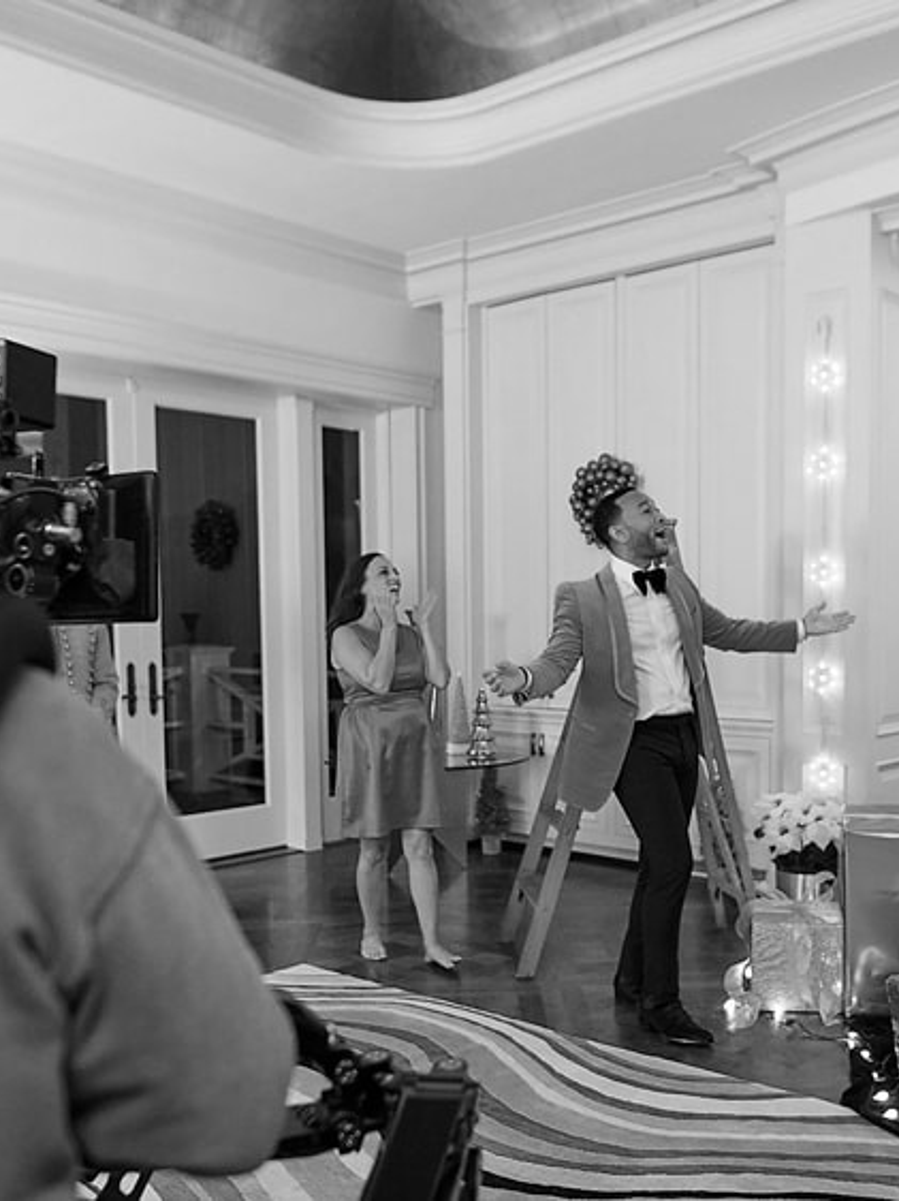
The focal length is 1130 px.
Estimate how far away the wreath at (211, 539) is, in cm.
500.4
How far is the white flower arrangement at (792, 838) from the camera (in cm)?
341.4
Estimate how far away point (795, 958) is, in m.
3.217
